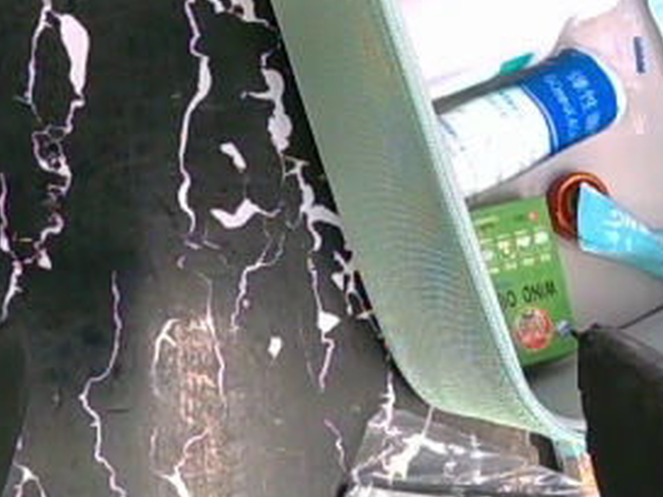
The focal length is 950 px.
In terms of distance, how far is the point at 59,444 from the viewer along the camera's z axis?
0.309 meters

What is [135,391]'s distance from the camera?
318 millimetres

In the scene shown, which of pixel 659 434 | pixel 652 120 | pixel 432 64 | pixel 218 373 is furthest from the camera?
pixel 652 120

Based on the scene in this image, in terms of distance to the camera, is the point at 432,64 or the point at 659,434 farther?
the point at 432,64

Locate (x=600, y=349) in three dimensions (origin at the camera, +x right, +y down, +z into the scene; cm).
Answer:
(3.9, 1.5, 13.9)

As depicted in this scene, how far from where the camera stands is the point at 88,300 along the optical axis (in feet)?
1.028

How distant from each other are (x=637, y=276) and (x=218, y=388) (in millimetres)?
169

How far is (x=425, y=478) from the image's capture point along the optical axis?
0.351 metres

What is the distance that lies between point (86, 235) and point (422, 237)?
112 mm

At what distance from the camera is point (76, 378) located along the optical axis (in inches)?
12.27

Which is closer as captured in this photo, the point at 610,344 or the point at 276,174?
the point at 610,344

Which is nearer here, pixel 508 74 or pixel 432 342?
pixel 432 342

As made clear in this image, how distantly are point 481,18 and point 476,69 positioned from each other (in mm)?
17

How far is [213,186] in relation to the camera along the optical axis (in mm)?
328

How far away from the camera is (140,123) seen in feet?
1.050

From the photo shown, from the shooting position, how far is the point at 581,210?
1.137ft

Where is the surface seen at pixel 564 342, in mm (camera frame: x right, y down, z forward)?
(83, 33, 343)

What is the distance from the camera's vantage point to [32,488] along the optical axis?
1.005ft

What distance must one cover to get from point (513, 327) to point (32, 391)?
6.46 inches

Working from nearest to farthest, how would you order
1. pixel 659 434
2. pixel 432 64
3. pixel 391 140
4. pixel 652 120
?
1. pixel 659 434
2. pixel 391 140
3. pixel 432 64
4. pixel 652 120

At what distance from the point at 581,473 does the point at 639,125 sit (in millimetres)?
135

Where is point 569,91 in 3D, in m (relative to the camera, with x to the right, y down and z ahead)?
(0.083, -0.055, 0.333)
